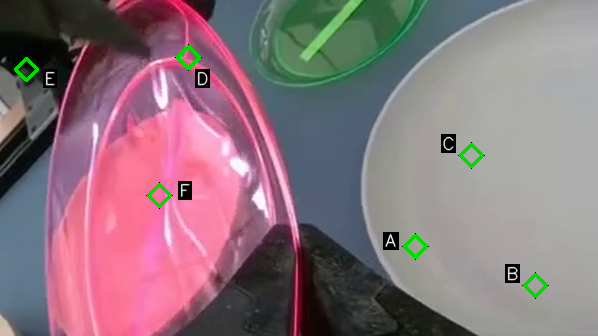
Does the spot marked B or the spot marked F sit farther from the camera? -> spot marked B
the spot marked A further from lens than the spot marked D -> Yes.
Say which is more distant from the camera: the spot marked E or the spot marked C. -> spot marked E
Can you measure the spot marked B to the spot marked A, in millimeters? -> 56
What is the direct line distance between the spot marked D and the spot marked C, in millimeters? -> 169
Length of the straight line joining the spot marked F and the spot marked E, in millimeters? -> 448
